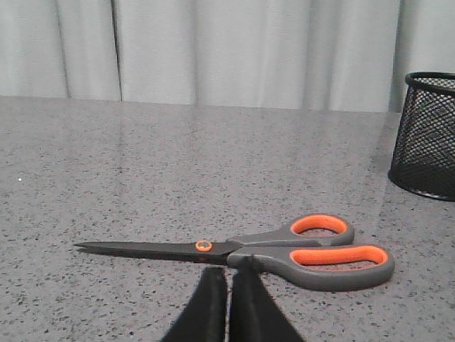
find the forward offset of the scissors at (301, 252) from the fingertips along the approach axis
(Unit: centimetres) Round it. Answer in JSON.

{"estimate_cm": 14}

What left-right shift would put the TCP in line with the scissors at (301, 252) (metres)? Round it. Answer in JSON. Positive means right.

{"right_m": 0.05}

